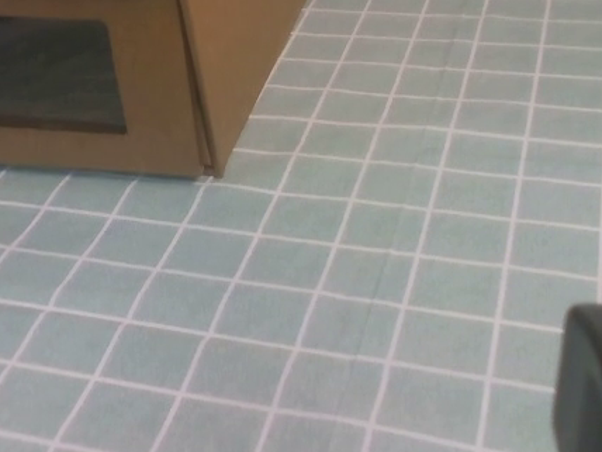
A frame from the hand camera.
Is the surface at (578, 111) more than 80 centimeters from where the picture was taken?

no

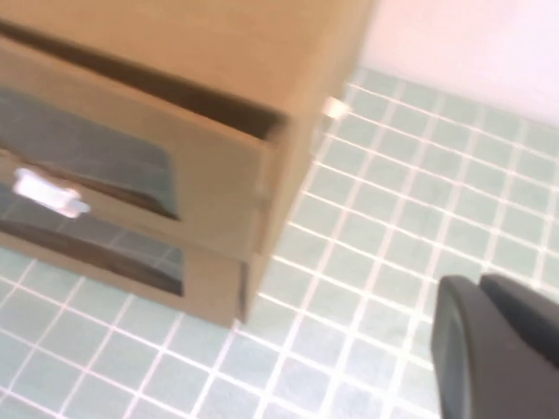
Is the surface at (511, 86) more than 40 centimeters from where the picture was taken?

yes

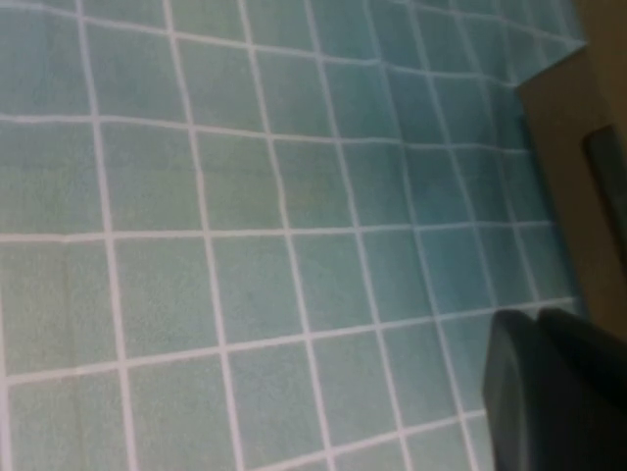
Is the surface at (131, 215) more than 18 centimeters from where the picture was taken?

yes

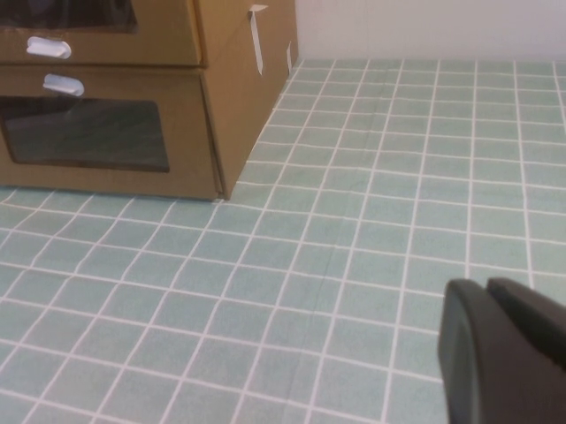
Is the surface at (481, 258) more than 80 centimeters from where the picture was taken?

no

